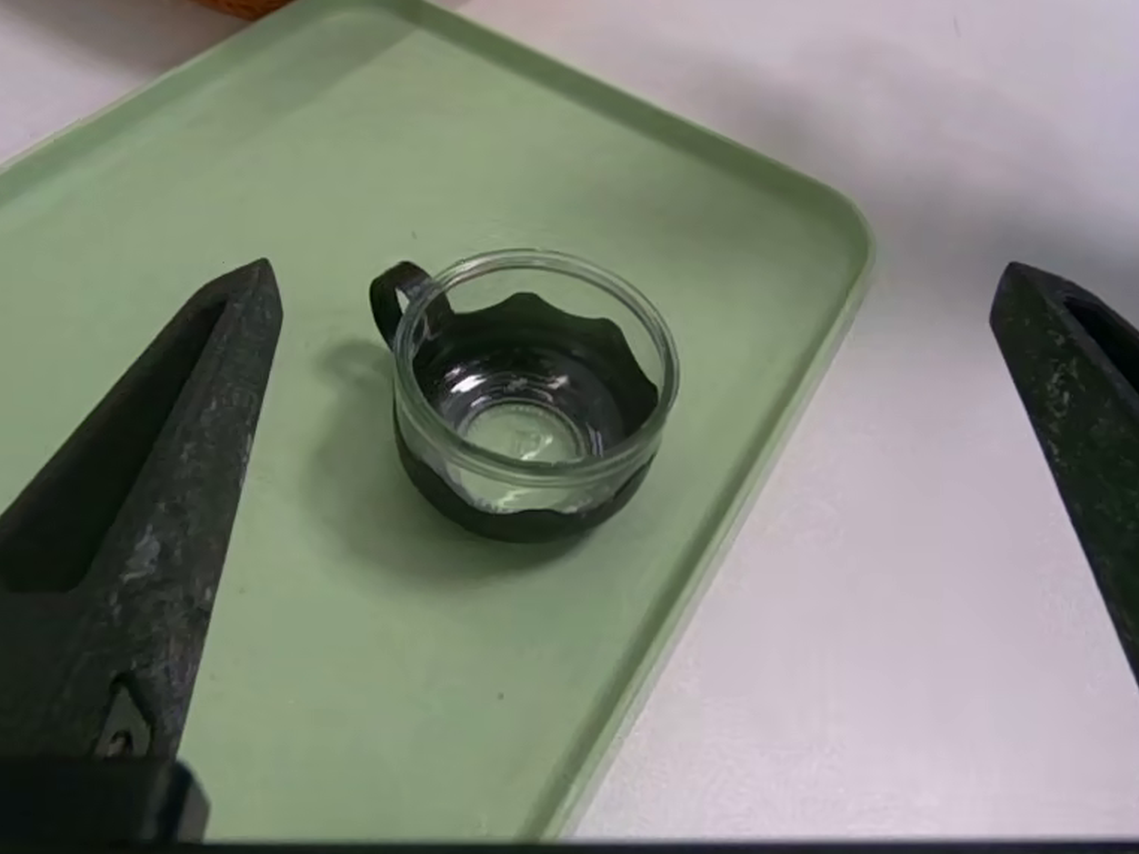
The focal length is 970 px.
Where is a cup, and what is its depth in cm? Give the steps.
Pixel: (529, 340)
Opposite edges: (508, 251), (563, 538)
Apparent size = sqrt((563 - 508)^2 + (538 - 251)^2) = 292 px
Actual size: about 8.3 cm
Distance from the camera = focal length * actual size / apparent size = 970 * 8.3 / 292 = 27.6 cm
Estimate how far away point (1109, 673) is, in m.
0.28
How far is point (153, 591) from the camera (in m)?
0.08
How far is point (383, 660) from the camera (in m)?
0.25
